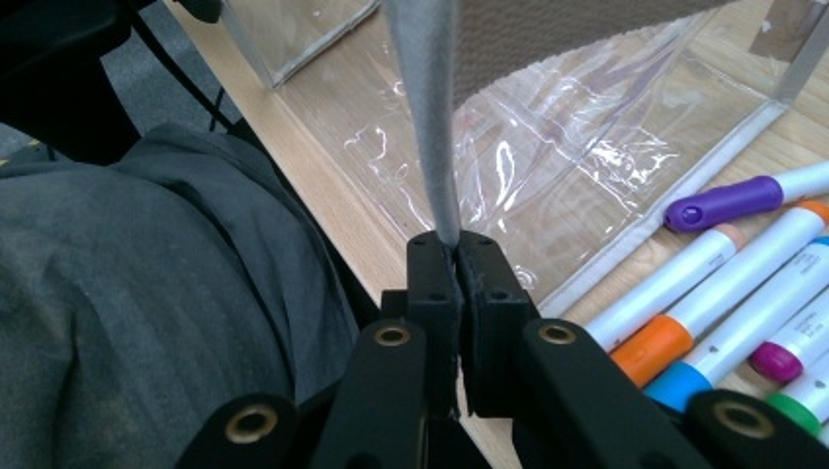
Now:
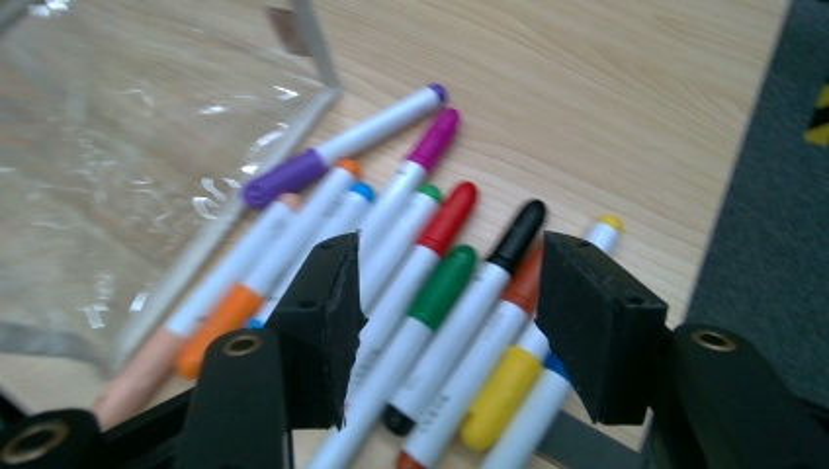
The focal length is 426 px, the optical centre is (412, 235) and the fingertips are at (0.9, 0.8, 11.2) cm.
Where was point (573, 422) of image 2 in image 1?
out of view
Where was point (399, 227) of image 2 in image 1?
out of view
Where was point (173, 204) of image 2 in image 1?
[585, 198]
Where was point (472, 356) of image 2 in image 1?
out of view
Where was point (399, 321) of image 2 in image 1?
out of view
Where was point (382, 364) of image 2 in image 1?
out of view
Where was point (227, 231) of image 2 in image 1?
[637, 246]
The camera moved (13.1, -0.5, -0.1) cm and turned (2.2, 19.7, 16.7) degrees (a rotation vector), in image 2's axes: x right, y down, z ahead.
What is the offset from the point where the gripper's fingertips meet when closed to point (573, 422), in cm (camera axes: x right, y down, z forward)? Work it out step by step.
Same point in image 1: out of view, so can't triangulate
Depth ≈ 18.9 cm
Right of the camera = (x − centre x) × depth / focal length = (573 − 412) × 18.9 / 426 = 7.1 cm
Down from the camera = (y − centre y) × depth / focal length = (422 − 235) × 18.9 / 426 = 8.3 cm
Offset = (right, down, depth) − fingertips = (7.1, 8.3, 18.9) − (0.9, 0.8, 11.2) = (6.2, 7.5, 7.7) cm
Between the fingers? no
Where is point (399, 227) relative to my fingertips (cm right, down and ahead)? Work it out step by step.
Same point in image 1: out of view, so can't triangulate
Depth ≈ 21.7 cm
Right of the camera = (x − centre x) × depth / focal length = (399 − 412) × 21.7 / 426 = -0.7 cm
Down from the camera = (y − centre y) × depth / focal length = (227 − 235) × 21.7 / 426 = -0.4 cm
Offset = (right, down, depth) − fingertips = (-0.7, -0.4, 21.7) − (0.9, 0.8, 11.2) = (-1.6, -1.2, 10.5) cm
Between the fingers? no
